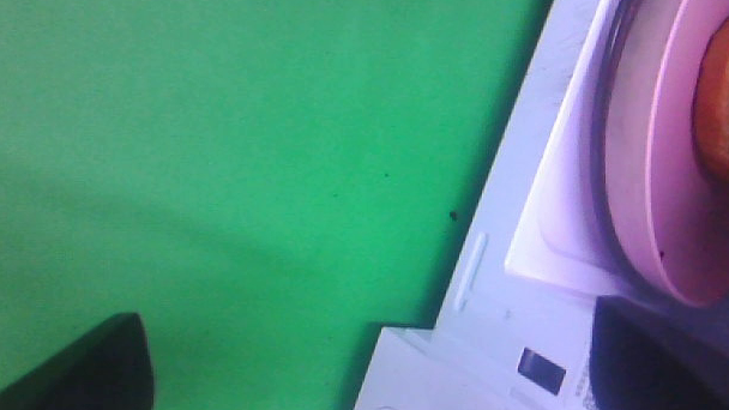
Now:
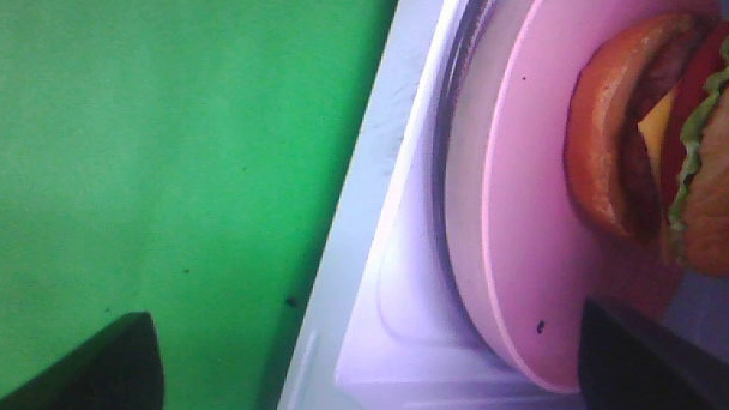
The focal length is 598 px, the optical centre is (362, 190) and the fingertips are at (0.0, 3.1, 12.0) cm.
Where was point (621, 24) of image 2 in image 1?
out of view
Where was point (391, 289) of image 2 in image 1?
[550, 206]
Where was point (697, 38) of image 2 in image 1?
out of view
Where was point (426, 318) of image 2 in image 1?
[573, 239]
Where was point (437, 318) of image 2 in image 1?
[581, 239]
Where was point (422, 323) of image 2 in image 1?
[570, 242]
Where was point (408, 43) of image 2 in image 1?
out of view
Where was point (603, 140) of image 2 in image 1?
out of view
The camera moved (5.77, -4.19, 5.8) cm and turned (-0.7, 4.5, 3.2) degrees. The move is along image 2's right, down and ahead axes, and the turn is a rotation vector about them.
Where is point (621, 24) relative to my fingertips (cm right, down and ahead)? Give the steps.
Same point in image 1: out of view, so can't triangulate
Estimated depth ≈ 30.4 cm
Right of the camera ≈ 13.0 cm
Down from the camera ≈ -8.3 cm
From the fingertips = (right, down, depth) - fingertips = (13.0, -8.3, 30.4) - (0.0, 3.1, 12.0) = (13.0, -11.4, 18.4) cm
Would the fingertips close on that exact spot? no
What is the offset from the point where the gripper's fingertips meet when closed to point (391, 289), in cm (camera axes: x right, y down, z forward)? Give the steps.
Same point in image 1: (550, 206)
Lens distortion: small
Corrected for the turn = (550, 206) rotated by (0.7, -4.5, -3.2) degrees = (500, 189)
Parallax in x = 500 - 391 = 109 px
Pixels from centre = 500 - 362 = 138 px
Depth = (focal length × move right - pixels from centre × move ahead) / parallax = (598 × 5.77 - 138 × 5.8) / 109 = (3450.46 - 800.4) / 109 = 2650.06 / 109 = 24.3 cm
Right of the camera = (x - centre x) × depth / focal length = (391 - 362) × 24.3 / 598 = 1.2 cm
Down from the camera = (y - centre y) × depth / focal length = (289 - 190) × 24.3 / 598 = 4.0 cm
From the fingertips = (right, down, depth) - fingertips = (1.2, 4.0, 24.3) - (0.0, 3.1, 12.0) = (1.2, 0.9, 12.3) cm
Would the fingertips close on that exact spot? no
